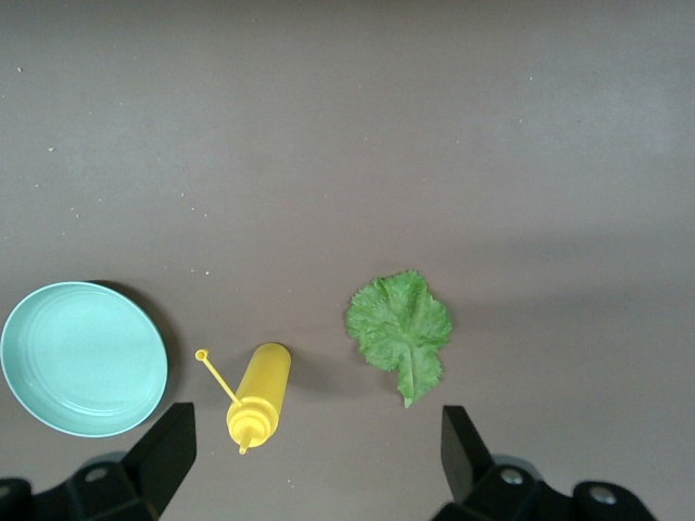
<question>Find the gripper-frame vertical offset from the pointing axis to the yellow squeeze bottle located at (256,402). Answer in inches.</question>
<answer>The gripper should go 3.7 inches down.</answer>
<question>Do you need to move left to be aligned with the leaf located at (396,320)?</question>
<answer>no</answer>
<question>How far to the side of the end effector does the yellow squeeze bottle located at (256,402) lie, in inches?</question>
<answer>Estimate: 2.9 inches to the left.</answer>
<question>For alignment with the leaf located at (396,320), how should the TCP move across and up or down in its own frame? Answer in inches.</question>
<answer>Go 2.7 inches to the right and 1.9 inches down.</answer>
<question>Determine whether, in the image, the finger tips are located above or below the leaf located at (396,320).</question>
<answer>In the image, the finger tips are below the leaf located at (396,320).</answer>
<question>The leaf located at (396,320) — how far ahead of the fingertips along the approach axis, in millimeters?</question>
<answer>332 millimeters.</answer>
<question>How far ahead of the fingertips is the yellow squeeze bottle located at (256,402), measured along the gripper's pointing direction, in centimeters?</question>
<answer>21.2 centimeters or so.</answer>
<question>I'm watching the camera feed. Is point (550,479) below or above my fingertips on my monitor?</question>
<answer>Point (550,479) appears below the fingertips in the shot.</answer>
